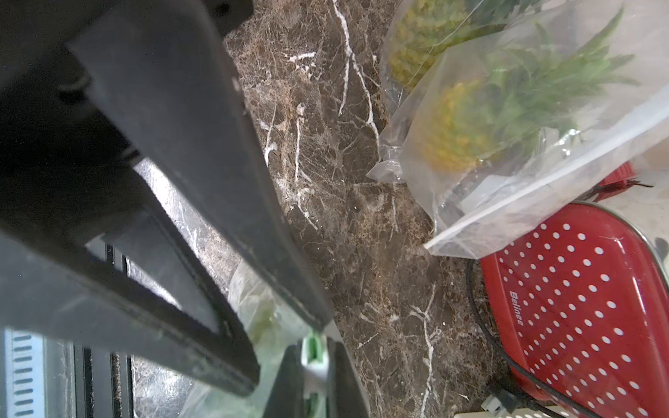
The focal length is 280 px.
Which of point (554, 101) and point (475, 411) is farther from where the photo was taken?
point (475, 411)

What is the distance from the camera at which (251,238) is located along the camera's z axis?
0.199ft

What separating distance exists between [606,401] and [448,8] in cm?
40.8

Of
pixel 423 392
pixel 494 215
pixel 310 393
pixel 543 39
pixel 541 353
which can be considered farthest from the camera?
pixel 423 392

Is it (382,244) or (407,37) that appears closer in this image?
(407,37)

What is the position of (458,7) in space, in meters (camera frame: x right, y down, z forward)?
(0.116, -0.179, 0.270)

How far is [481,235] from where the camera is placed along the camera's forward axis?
0.561 ft

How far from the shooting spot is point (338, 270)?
39.3 cm

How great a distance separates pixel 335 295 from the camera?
0.390 m

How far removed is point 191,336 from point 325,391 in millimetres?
40

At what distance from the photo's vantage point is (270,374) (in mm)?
300

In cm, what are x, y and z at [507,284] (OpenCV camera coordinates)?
(23.0, 9.3, 39.8)

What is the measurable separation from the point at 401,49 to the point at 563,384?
1.393ft

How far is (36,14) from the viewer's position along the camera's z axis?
0.036 m

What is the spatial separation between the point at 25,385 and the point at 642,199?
0.682 metres

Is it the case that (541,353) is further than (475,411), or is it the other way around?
(475,411)

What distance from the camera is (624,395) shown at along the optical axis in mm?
299

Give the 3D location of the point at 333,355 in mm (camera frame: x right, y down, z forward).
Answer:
(-1, 40, 85)

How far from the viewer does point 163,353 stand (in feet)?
0.199

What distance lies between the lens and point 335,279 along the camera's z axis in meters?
0.391

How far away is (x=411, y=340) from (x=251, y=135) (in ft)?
1.389

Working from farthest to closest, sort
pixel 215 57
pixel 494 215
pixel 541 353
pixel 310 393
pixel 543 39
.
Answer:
pixel 541 353 > pixel 543 39 > pixel 494 215 > pixel 310 393 > pixel 215 57

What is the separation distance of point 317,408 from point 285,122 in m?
0.352
